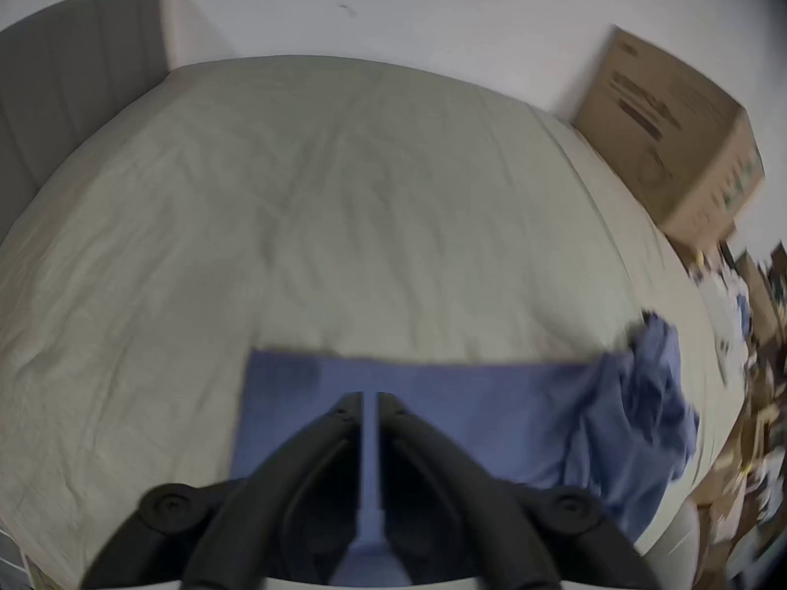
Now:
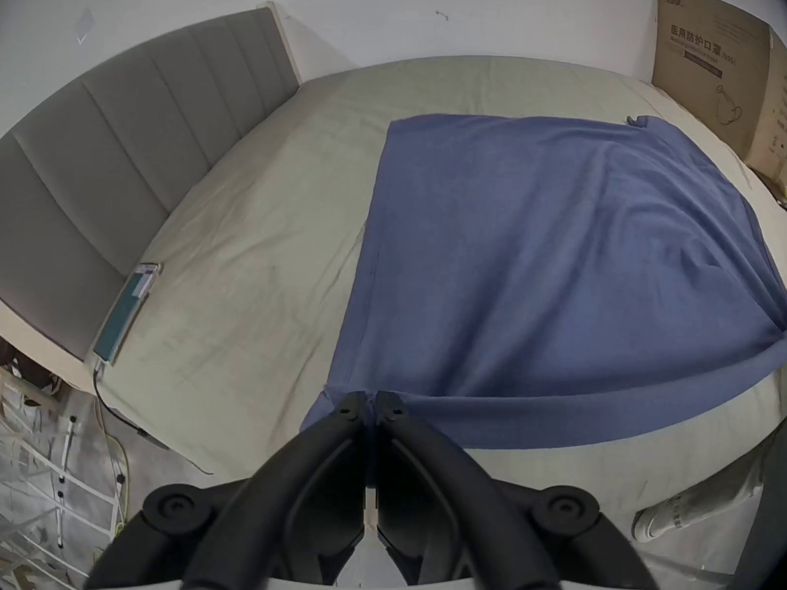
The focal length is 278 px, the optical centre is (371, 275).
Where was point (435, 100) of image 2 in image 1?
[282, 124]
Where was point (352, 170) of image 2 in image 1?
[128, 251]
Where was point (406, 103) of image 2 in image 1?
[246, 125]
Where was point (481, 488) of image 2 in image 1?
on the gripper
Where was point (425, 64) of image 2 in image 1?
[307, 66]
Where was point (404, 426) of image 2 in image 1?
on the gripper
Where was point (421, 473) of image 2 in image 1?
on the gripper
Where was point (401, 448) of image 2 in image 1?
on the gripper
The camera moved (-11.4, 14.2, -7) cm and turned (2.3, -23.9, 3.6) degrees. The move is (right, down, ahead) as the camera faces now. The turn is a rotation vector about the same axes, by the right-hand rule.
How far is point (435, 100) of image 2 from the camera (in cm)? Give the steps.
Same point in image 1: (282, 124)
Lens distortion: too large to triangulate
Depth by eye ≈ 48.6 cm
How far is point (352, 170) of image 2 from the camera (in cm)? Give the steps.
Same point in image 1: (128, 251)
Lens distortion: too large to triangulate
Depth by eye ≈ 36.5 cm
